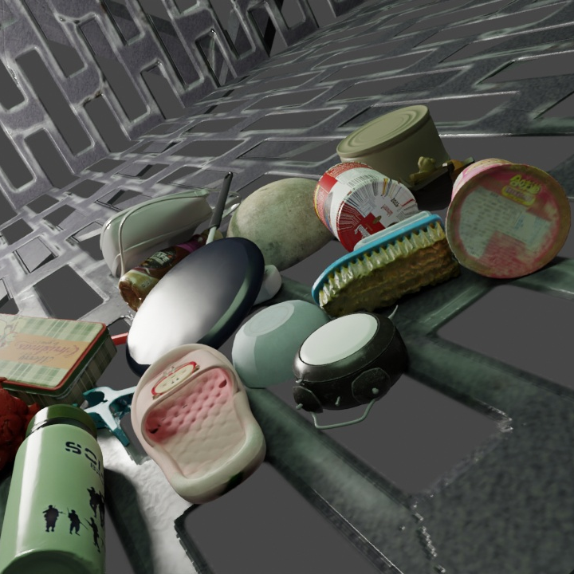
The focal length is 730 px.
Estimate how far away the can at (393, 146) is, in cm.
93.9
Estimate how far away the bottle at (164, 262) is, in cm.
100.7
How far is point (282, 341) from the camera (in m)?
0.669
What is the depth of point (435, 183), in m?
0.776
